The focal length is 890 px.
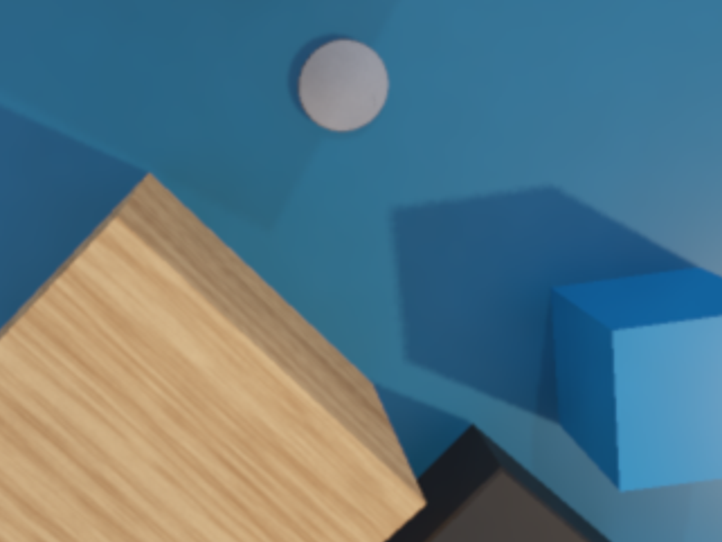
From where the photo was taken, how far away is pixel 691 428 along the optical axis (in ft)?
0.586

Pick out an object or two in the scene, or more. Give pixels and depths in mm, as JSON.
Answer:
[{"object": "block", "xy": [167, 448], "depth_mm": 140}, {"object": "coin", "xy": [343, 84], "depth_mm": 184}]

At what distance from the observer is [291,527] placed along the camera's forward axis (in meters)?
0.146

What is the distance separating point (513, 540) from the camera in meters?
0.189

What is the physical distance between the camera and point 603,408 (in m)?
0.182

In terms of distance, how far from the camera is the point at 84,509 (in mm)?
140

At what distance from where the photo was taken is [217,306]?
0.137 m
